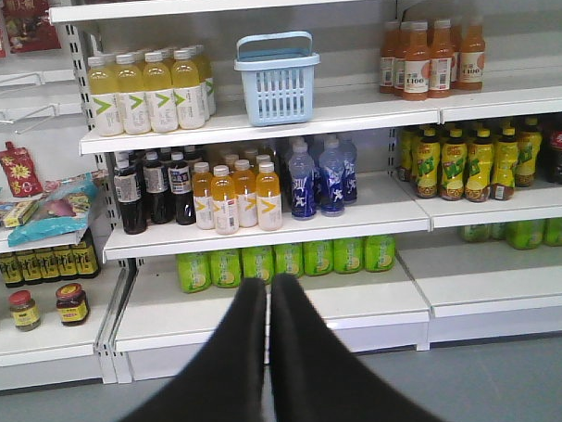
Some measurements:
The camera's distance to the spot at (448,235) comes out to 168 cm.
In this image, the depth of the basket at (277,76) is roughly 104 cm.
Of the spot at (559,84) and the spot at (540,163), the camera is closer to the spot at (559,84).
